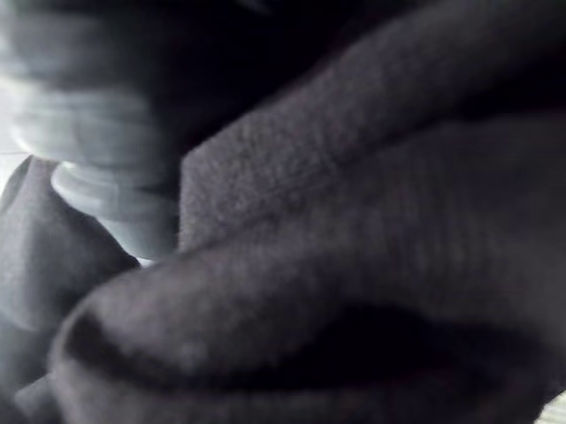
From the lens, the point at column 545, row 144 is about 5cm away.
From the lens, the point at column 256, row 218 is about 6cm away.
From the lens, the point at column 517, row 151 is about 5cm away.
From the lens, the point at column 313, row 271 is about 5cm away.
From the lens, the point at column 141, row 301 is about 6cm away.
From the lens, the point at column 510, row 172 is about 5cm away.
